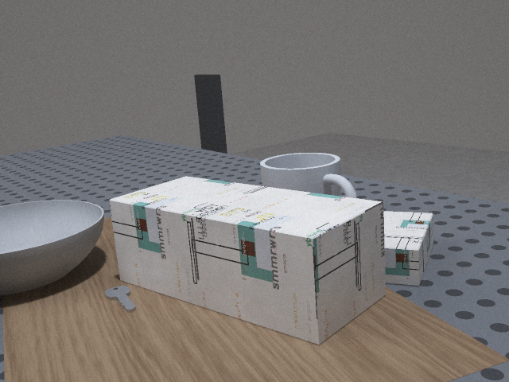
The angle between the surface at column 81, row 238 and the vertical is 10°.
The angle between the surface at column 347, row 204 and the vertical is 90°.
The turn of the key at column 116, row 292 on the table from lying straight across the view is 62°.
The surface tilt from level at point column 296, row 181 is 88°.
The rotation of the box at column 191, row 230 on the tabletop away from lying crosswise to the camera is 40°.
